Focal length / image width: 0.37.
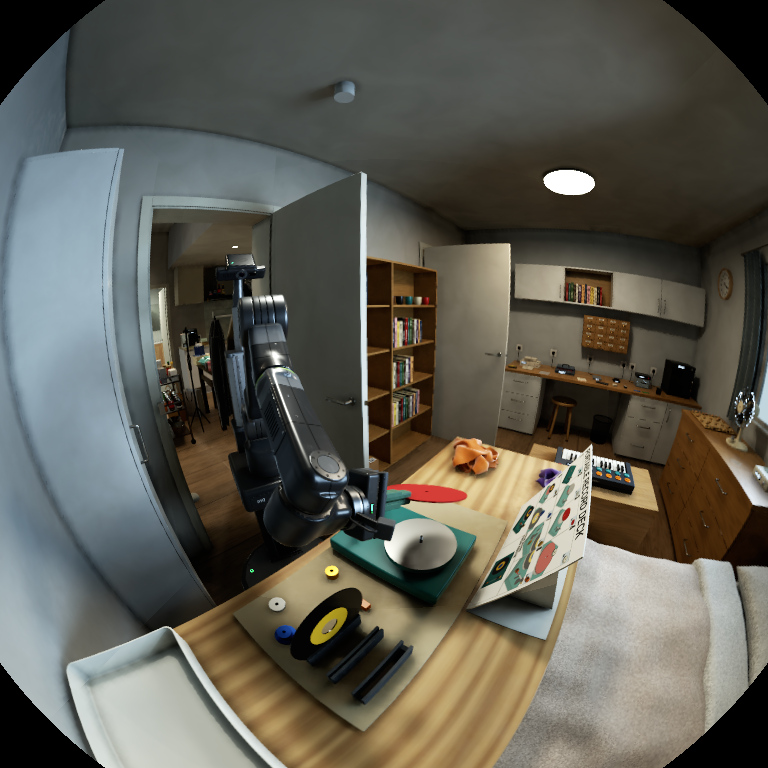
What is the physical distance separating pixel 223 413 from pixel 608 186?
3502 mm

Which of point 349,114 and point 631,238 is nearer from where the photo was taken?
point 349,114

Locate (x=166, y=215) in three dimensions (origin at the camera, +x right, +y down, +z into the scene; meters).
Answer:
(-1.144, -0.886, 1.010)

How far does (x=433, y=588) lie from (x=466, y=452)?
59.8 cm

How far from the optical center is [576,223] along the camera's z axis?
233.5 centimetres

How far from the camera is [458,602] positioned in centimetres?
47.2

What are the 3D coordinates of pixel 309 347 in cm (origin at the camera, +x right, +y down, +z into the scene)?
(-37.1, -18.2, 138.5)

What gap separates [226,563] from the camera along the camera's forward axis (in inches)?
52.27

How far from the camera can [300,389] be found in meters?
0.424

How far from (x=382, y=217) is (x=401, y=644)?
102.66 inches

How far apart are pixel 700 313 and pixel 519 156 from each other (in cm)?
262.0

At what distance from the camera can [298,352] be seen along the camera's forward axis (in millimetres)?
1455

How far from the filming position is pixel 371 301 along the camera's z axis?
216.8 cm

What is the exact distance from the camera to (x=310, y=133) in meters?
1.174

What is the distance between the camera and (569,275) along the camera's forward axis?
2.757 meters

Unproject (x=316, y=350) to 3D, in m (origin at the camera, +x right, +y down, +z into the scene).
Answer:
(-0.327, -0.162, 1.354)

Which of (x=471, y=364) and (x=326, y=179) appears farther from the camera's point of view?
(x=471, y=364)

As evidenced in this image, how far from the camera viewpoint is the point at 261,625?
395mm

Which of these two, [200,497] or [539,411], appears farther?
[539,411]

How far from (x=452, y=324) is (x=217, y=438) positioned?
289.5 cm

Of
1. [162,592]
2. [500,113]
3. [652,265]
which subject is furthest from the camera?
[652,265]

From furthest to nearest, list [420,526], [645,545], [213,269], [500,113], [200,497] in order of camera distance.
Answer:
[213,269], [200,497], [645,545], [500,113], [420,526]

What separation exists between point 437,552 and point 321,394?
1003 mm
